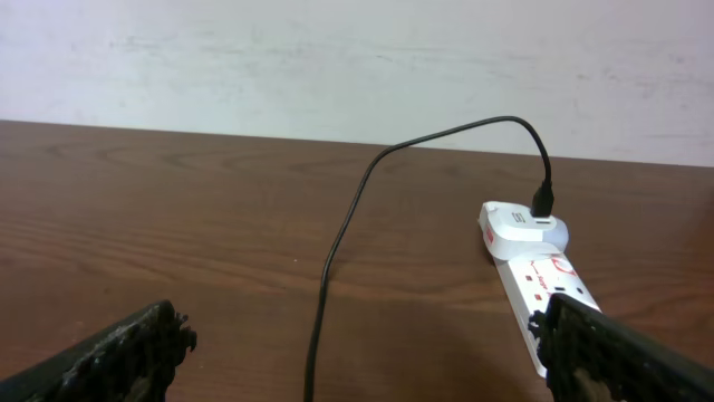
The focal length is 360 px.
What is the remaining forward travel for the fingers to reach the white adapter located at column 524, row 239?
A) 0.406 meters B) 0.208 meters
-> B)
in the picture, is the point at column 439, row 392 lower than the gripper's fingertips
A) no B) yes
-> B)
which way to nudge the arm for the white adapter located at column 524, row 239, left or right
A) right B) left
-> A)
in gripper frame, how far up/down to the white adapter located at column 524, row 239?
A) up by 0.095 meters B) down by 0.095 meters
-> B)
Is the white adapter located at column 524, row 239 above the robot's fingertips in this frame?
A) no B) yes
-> B)
